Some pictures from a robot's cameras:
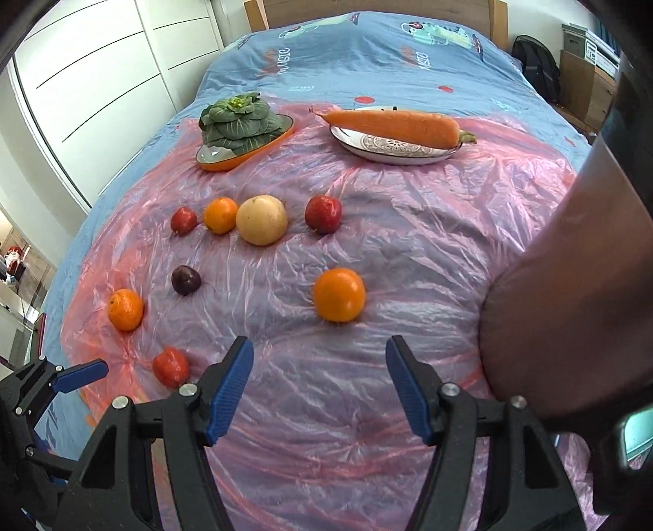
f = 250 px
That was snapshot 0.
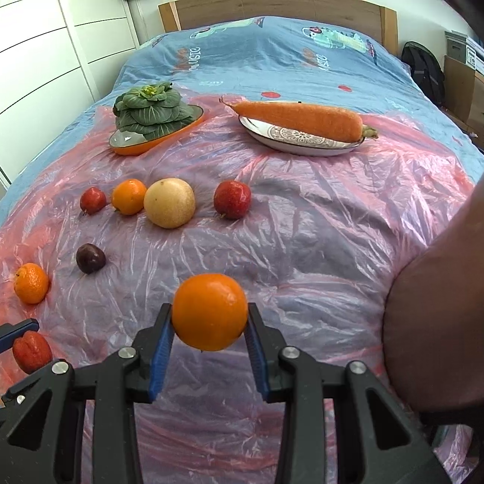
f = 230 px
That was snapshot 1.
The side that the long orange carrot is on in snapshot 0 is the right.
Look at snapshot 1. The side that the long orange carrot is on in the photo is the right.
